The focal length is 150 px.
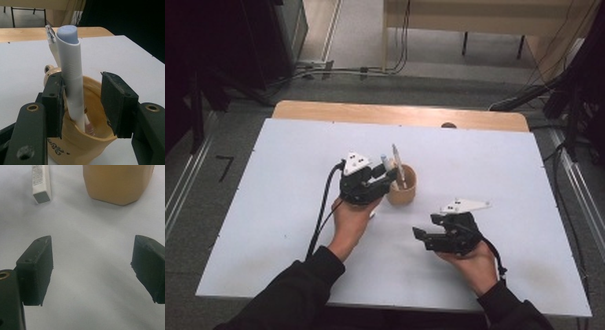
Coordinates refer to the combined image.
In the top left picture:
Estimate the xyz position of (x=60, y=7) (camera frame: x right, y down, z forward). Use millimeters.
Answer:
(-245, -831, 1641)

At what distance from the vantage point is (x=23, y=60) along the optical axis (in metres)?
0.275

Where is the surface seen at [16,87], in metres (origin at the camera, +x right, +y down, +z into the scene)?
(-0.104, 0.008, 0.223)

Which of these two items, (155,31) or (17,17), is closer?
(155,31)

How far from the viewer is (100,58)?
375 millimetres

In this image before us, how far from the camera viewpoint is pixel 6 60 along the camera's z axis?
26.0cm

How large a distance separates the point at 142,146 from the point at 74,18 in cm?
189.7

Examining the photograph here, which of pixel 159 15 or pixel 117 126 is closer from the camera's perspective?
pixel 117 126

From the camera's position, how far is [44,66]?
0.923 ft

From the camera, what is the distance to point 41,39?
391 mm

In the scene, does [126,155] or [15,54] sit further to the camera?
[15,54]

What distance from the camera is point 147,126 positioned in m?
0.066

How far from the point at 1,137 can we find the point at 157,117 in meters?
0.069

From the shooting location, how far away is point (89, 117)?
0.193 meters

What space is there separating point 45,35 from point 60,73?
1.120 feet

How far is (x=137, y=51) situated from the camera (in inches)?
18.91

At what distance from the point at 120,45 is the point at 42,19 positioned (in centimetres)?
192.9

